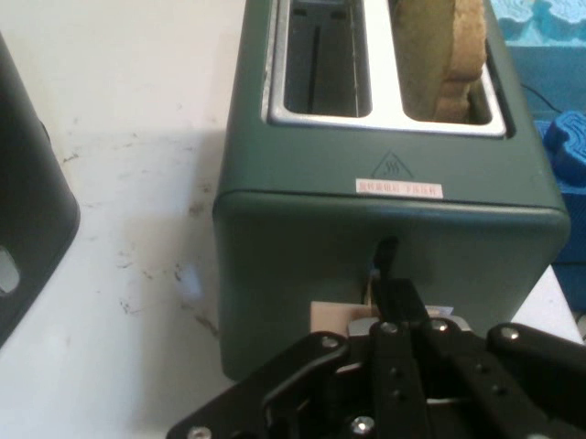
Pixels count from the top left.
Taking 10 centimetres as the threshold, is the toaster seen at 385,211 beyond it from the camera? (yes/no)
Yes

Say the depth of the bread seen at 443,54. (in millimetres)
Approx. 235 millimetres

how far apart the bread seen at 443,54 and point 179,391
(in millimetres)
Approx. 216 millimetres

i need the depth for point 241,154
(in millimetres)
Approx. 202 millimetres

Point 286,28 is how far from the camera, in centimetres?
Approx. 26.0 centimetres

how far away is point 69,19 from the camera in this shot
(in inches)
Approx. 20.5 inches

